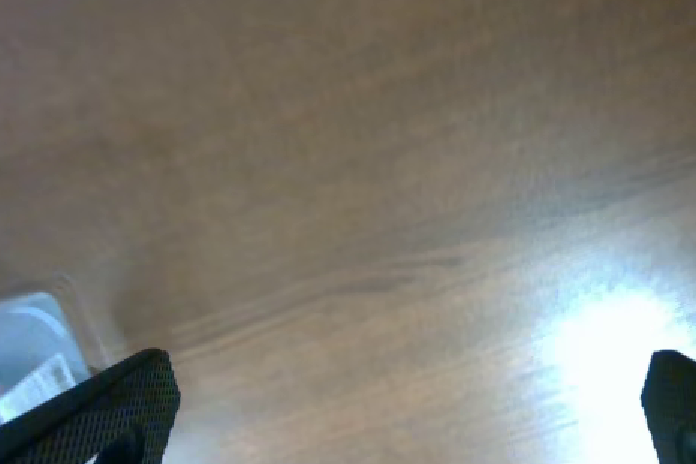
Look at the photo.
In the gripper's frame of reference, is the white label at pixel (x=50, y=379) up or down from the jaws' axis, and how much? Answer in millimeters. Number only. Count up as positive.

-186

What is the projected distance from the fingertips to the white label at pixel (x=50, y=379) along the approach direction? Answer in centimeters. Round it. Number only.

18

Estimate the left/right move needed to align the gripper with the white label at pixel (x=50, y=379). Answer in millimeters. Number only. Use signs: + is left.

+253

